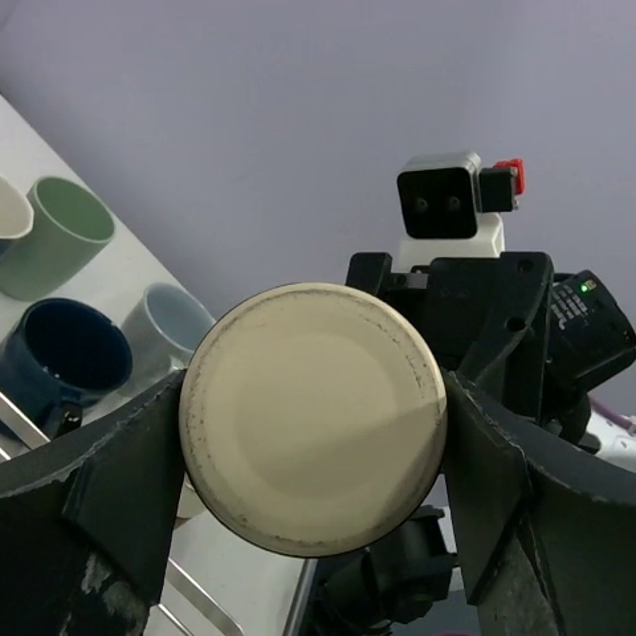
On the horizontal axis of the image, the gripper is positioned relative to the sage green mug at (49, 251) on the right.
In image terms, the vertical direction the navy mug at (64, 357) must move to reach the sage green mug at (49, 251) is up.
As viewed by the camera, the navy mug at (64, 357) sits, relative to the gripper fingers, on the left.
